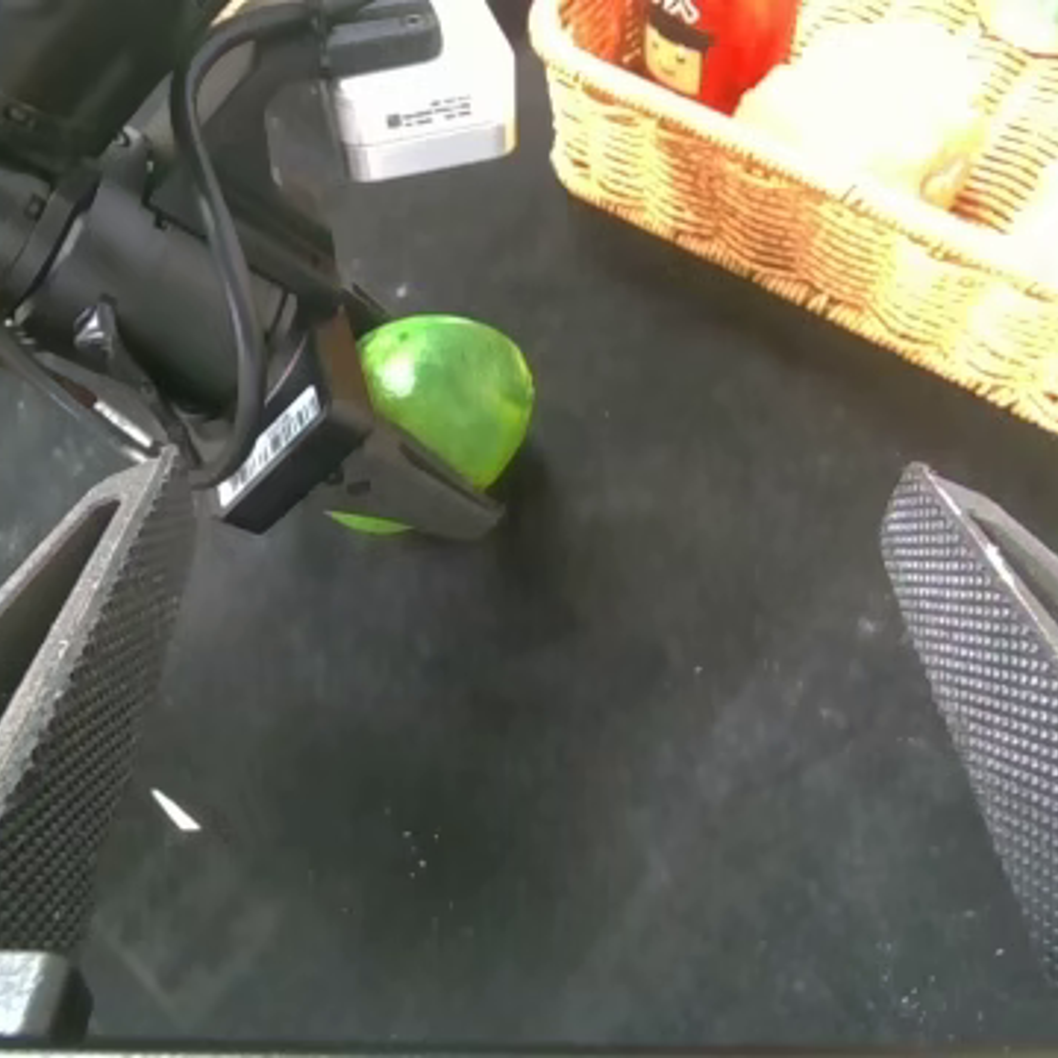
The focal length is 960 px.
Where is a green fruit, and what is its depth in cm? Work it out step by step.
Position in the image: (451, 377)
Edge pixels: (379, 326), (524, 437)
Apparent size = sqrt((524 - 379)**2 + (437 - 326)**2) = 183 px
Actual size ~ 5.7 cm
Depth = focal length * actual size / apparent size = 960 * 5.7 / 183 = 29.9 cm
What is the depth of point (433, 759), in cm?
30.9
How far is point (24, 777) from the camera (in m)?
0.081
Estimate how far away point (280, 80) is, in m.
0.208
